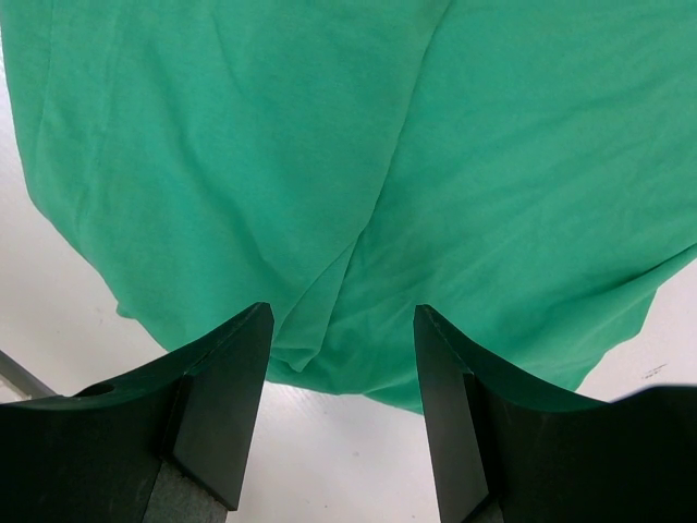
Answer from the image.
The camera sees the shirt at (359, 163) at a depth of twenty centimetres.
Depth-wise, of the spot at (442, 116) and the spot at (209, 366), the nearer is the spot at (209, 366).
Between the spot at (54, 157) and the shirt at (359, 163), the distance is fourteen centimetres.
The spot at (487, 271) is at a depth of twenty-five centimetres.
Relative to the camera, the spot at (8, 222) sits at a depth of twenty-one centimetres.
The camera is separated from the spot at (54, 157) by nineteen centimetres.
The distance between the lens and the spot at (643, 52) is twenty-one centimetres.
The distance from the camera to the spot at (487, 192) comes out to twenty-three centimetres.
